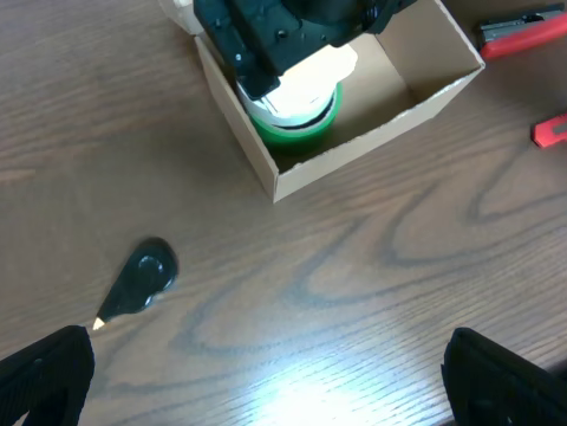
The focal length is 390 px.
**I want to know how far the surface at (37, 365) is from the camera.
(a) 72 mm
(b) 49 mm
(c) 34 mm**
a

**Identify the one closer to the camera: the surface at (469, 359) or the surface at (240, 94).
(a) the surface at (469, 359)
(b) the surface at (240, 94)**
a

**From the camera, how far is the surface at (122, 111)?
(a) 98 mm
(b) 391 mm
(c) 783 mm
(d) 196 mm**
b

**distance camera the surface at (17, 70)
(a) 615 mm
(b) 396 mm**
b

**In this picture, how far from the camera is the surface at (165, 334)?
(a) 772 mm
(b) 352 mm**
b

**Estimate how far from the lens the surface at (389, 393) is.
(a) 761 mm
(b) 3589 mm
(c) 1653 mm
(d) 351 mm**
d

